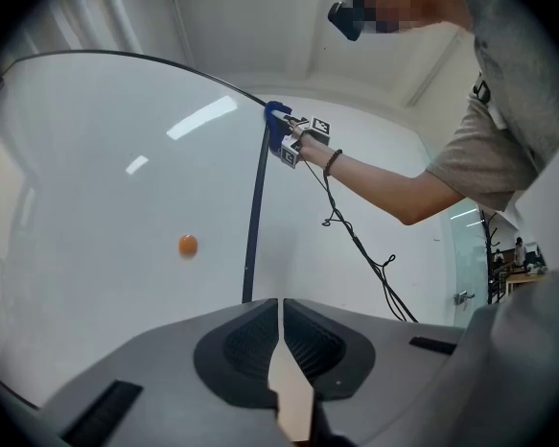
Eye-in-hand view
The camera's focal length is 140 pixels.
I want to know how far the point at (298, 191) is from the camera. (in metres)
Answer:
0.750m
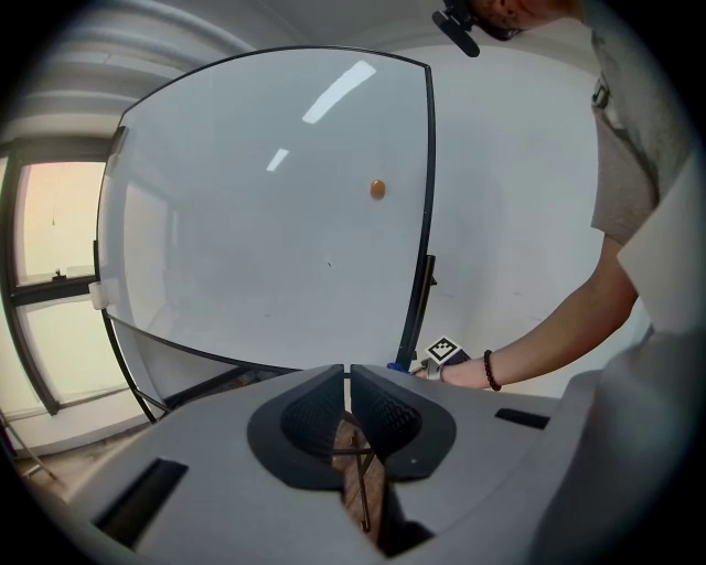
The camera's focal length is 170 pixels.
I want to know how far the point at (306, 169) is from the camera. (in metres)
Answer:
0.284m
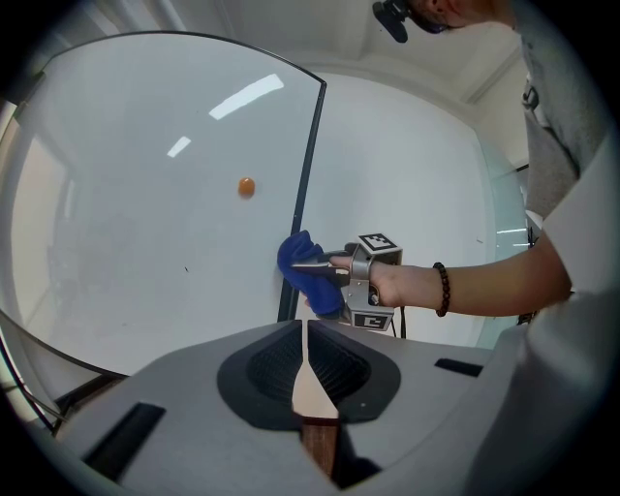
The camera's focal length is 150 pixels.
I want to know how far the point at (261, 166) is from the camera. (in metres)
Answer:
0.263m
